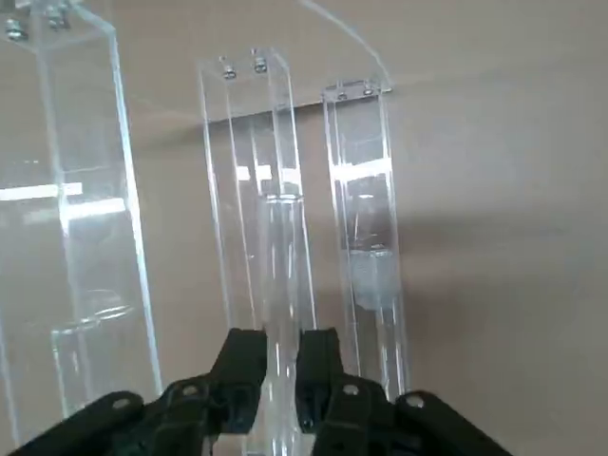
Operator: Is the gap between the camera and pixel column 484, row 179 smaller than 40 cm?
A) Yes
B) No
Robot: A
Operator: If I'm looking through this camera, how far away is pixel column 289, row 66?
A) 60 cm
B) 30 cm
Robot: B
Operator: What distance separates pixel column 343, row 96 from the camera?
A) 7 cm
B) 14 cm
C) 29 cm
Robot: C
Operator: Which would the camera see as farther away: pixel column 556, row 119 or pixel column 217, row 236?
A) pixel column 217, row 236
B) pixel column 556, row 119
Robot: A
